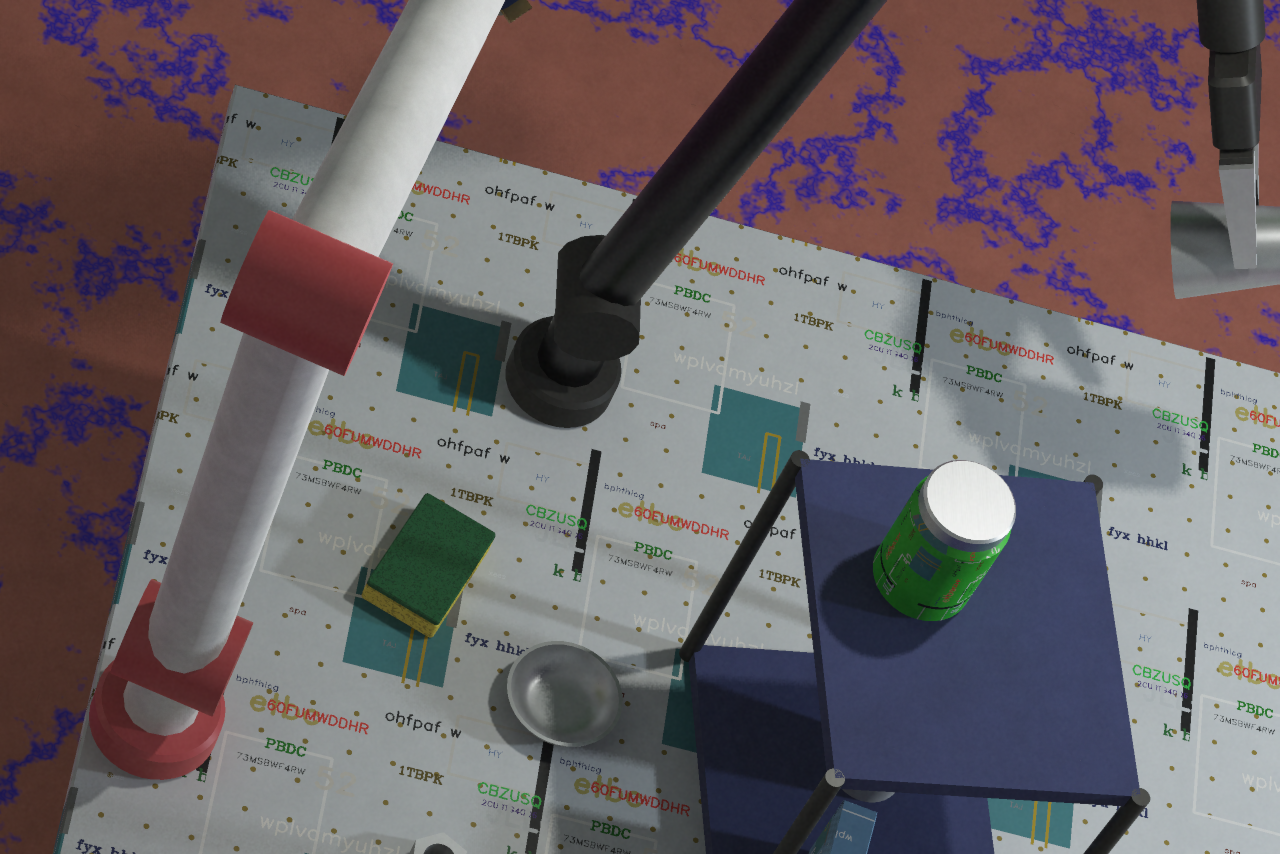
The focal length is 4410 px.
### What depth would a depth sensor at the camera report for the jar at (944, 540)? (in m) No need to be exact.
3.0 m

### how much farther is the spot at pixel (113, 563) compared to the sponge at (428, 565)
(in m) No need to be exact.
0.7 m

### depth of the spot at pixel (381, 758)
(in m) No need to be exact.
3.3 m

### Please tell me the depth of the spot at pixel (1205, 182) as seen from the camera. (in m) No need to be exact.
4.7 m

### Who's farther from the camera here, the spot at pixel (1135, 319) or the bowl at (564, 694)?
the spot at pixel (1135, 319)

